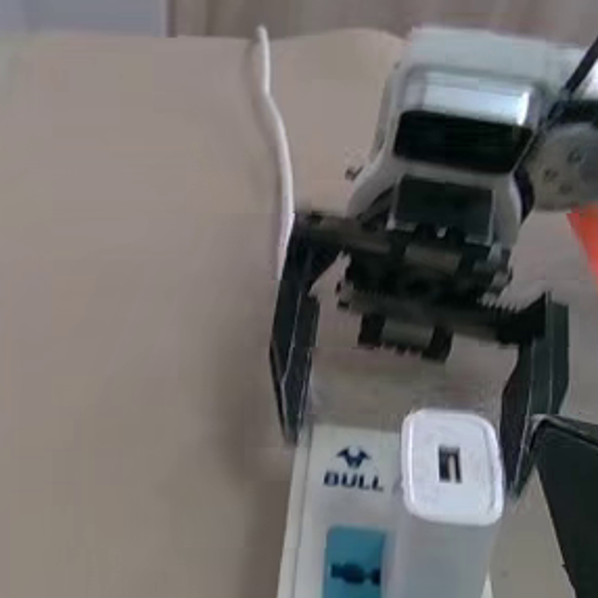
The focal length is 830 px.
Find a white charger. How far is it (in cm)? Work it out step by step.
Location: (444, 548)
Edges: (390, 520), (495, 534)
Apparent size = sqrt((495 - 390)^2 + (534 - 520)^2) = 106 px
Physical size ≈ 2.4 cm
Distance = focal length * physical size / apparent size = 830 * 2.4 / 106 = 18.8 cm
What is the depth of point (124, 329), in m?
0.368
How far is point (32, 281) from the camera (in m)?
0.401
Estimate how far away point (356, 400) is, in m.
0.315
